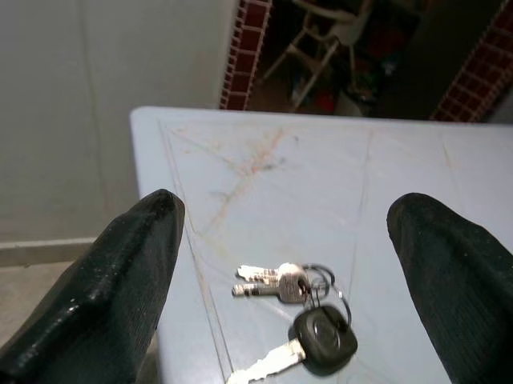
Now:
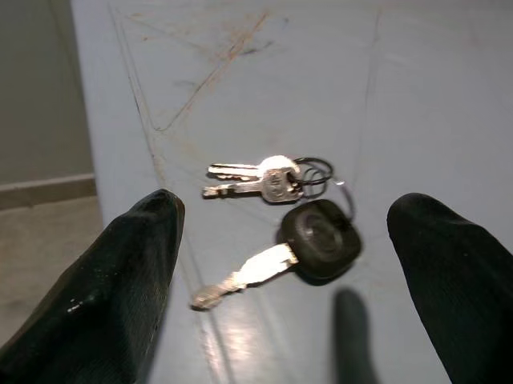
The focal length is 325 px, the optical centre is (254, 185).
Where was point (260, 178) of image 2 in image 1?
[277, 281]
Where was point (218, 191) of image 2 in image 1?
[245, 290]
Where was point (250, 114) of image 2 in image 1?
[268, 223]
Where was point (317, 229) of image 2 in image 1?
[322, 329]
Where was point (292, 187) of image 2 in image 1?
[302, 290]
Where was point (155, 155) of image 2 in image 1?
[196, 256]
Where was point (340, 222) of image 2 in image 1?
[339, 324]
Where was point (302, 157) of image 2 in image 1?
[309, 264]
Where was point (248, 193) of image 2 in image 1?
[268, 293]
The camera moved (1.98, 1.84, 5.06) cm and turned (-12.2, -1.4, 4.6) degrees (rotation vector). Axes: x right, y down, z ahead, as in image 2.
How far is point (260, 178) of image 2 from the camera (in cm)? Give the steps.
Same point in image 1: (277, 281)
Lens distortion: small
Without the rotation = (277, 281) rotated by (12.2, 1.4, -4.6) degrees = (289, 207)
Parallax in x = 289 − 260 = 29 px
Pixels from centre = 289 − 254 = 35 px
Depth = (focal length × move right − pixels from centre × move ahead) ÷ parallax = (325 × 1.98 − 35 × 5.06) ÷ 29 = (643.5 − 177.1) ÷ 29 = 466.4 ÷ 29 = 16.1 cm
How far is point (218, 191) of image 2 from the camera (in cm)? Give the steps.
Same point in image 1: (245, 290)
Lens distortion: small
Without the rotation = (245, 290) rotated by (12.2, 1.4, -4.6) degrees = (259, 218)
Parallax in x = 259 − 218 = 41 px
Pixels from centre = 259 − 254 = 5 px
Depth = (focal length × move right − pixels from centre × move ahead) ÷ parallax = (325 × 1.98 − 5 × 5.06) ÷ 41 = (643.5 − 25.3) ÷ 41 = 618.2 ÷ 41 = 15.1 cm
